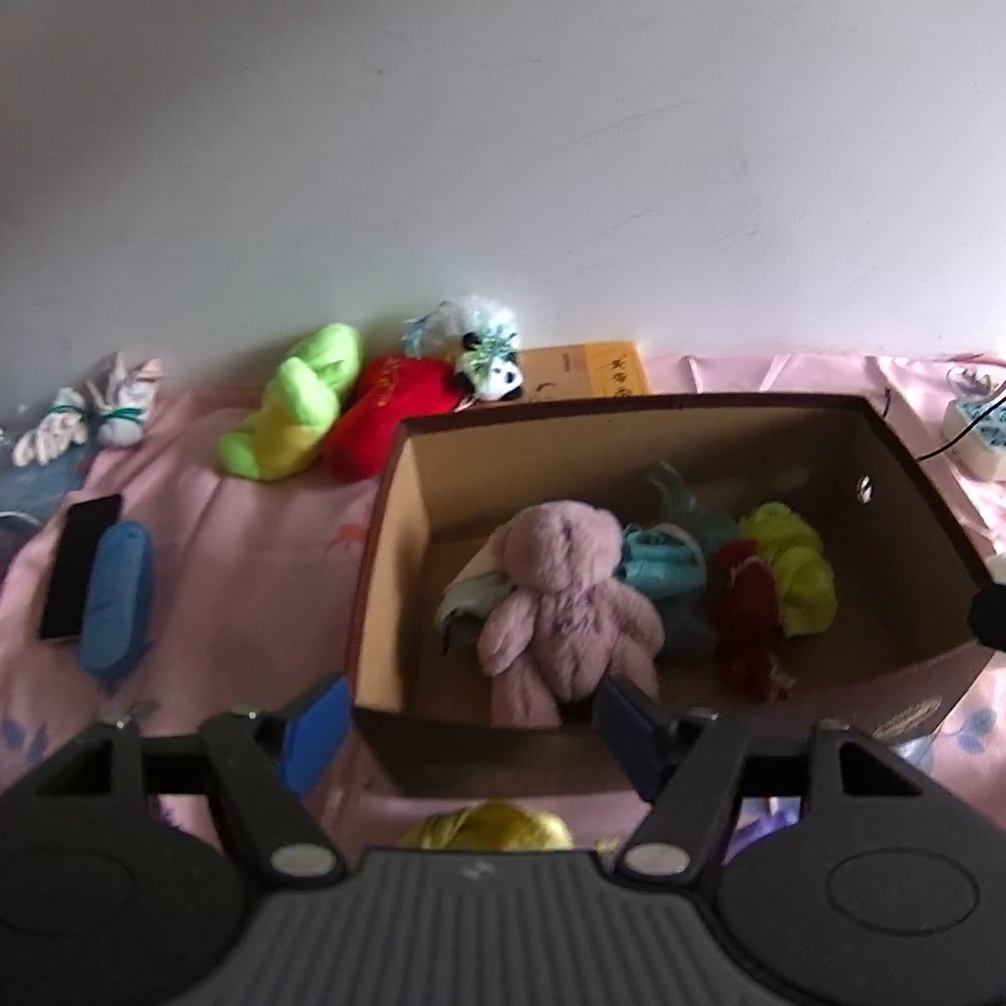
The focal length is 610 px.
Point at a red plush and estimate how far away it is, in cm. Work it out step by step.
Location: (398, 388)
Edges: (324, 461), (441, 360)
Span in pixels = √((441 - 324)² + (461 - 360)²) = 155 px
Physical span ≈ 14.2 cm
Distance = focal length · physical span / span in pixels = 610 · 14.2 / 155 = 55.9 cm
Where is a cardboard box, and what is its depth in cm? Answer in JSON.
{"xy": [906, 677], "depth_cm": 20.4}
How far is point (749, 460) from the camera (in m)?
0.390
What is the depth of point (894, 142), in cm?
40.5
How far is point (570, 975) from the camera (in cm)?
4.3
